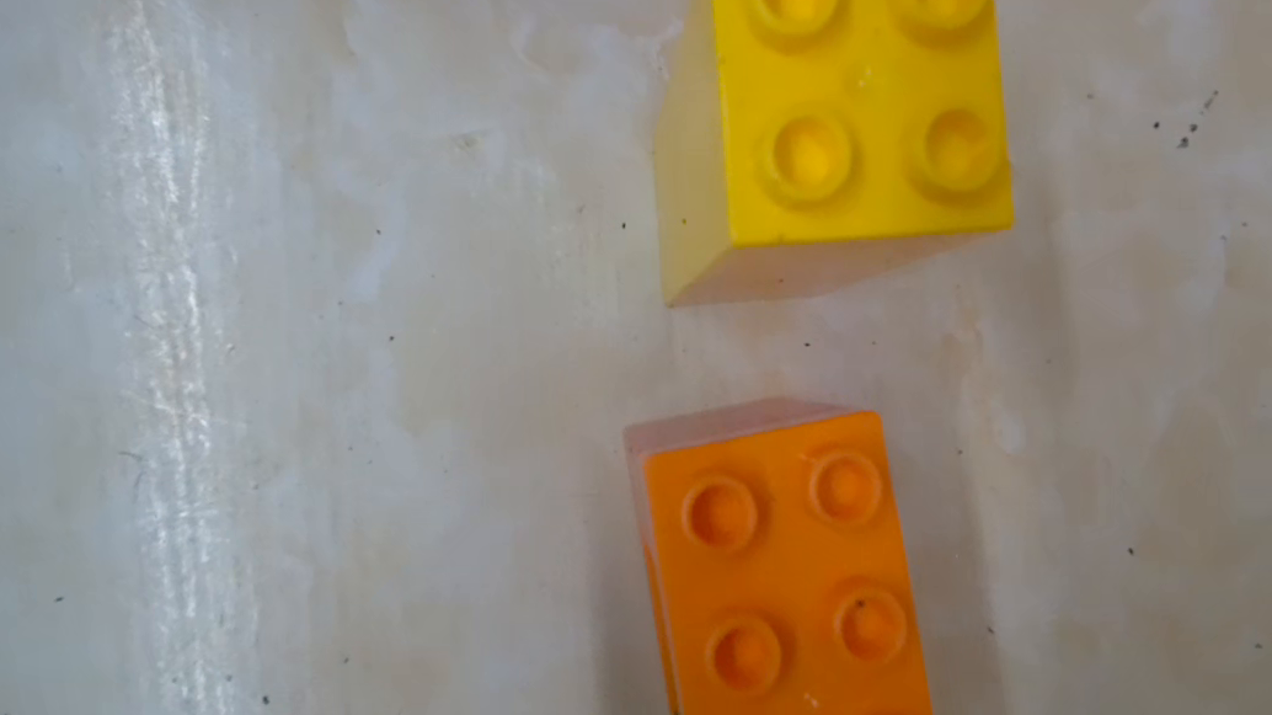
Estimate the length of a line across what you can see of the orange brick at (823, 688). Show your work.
True size ≈ 3.2 cm
Edges: (678, 714), (924, 671)
Size in the image = √((924 - 678)² + (714 - 671)²) = 250 px
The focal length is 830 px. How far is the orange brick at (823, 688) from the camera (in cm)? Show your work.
Distance from the camera = focal length × true size / size in the image = 830 × 3.2 / 250 = 10.6 cm
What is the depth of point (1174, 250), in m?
0.17
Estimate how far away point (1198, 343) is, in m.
0.17
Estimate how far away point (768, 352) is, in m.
0.17
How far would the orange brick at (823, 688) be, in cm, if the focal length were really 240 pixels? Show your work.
Distance from the camera = focal length × true size / size in the image = 240 × 3.2 / 250 = 3.1 cm
